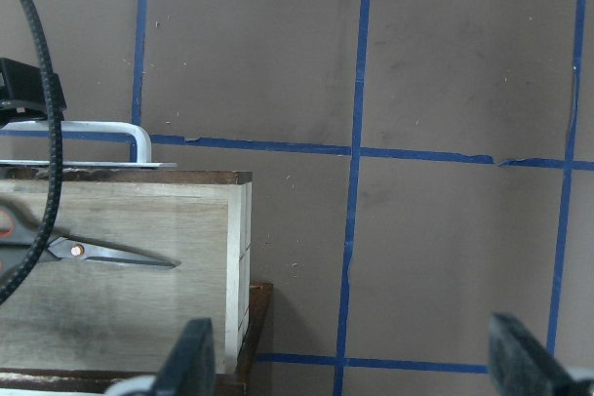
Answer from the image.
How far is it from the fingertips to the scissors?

Roughly 32.9 centimetres.

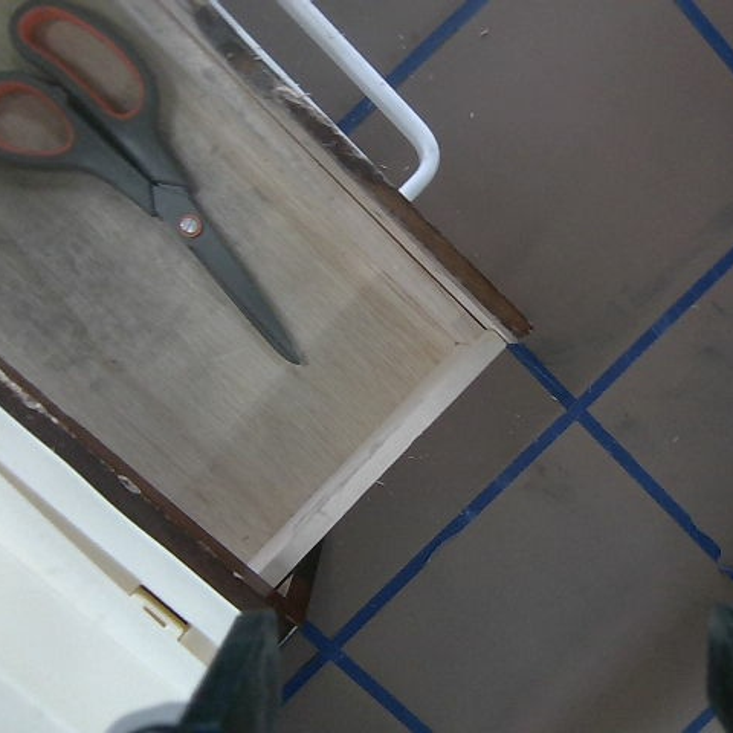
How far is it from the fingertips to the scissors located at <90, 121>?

Roughly 28.6 centimetres.

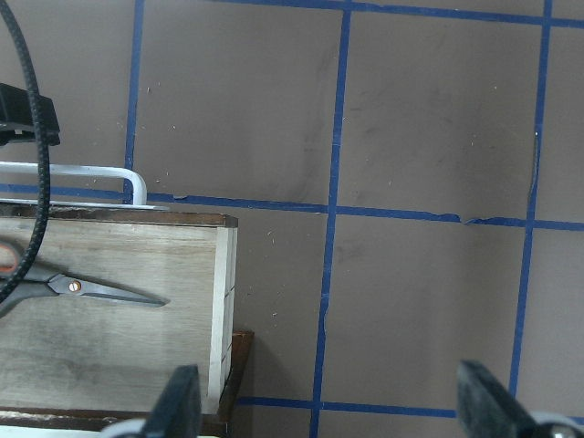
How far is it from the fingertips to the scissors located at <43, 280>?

Roughly 31.5 centimetres.

